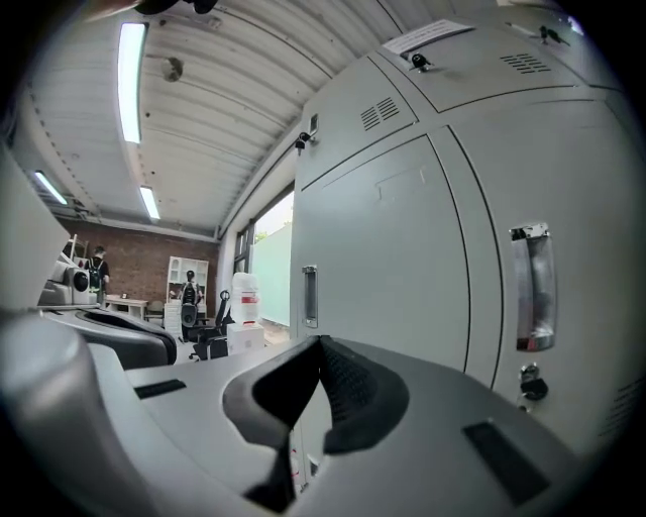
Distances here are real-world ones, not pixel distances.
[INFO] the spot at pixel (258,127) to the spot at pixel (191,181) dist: 160 centimetres
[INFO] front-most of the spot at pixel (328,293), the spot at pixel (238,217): The spot at pixel (328,293)
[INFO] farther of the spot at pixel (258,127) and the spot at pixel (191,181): The spot at pixel (191,181)
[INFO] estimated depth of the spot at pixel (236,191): 236 centimetres
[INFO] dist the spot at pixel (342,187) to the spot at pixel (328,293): 17 centimetres
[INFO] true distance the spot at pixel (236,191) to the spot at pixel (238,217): 56 centimetres
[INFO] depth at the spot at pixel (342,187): 23 centimetres
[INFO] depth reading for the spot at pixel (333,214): 24 centimetres
